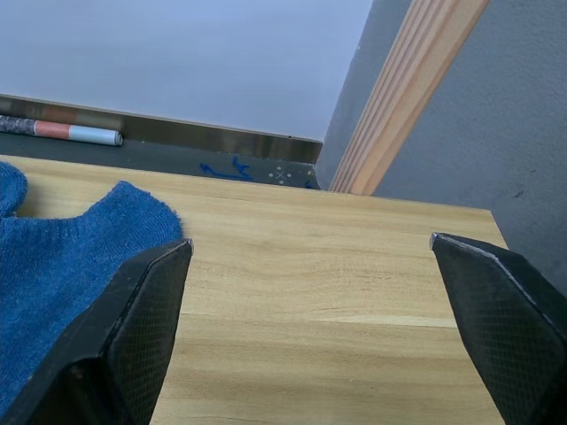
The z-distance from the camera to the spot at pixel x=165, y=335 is 3.1 inches.
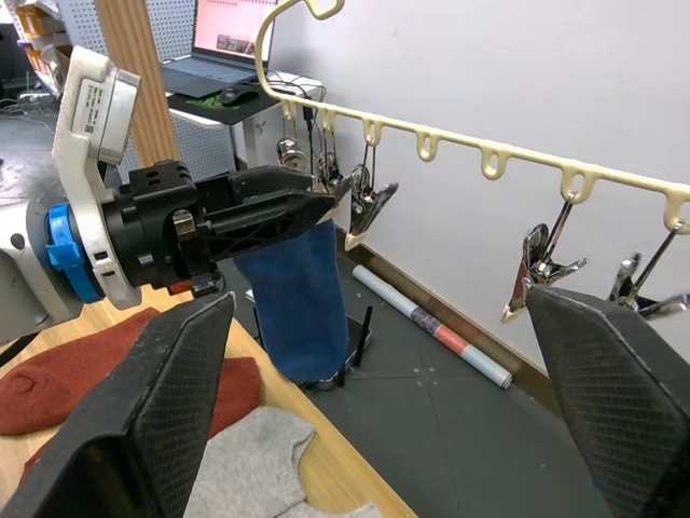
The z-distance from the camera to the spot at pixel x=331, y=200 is 8.3 inches.
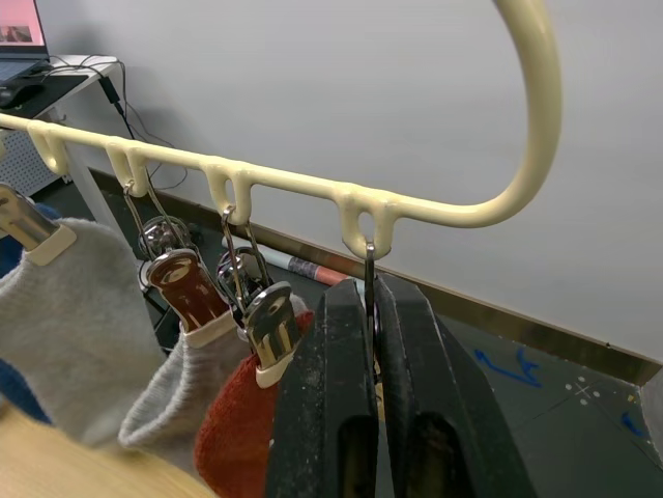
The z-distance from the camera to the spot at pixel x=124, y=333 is 9.5 inches.
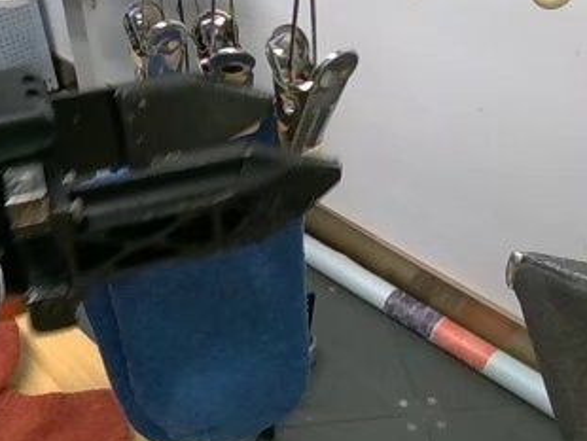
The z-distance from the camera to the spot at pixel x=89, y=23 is 44.7 inches.
